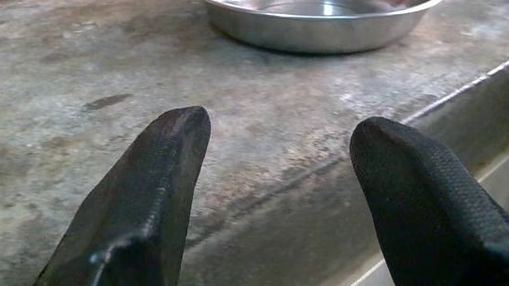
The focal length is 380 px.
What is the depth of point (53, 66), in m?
0.217
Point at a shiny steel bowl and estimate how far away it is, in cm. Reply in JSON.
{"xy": [299, 5], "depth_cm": 30.5}
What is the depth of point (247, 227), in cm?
12.5
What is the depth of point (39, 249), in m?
0.106
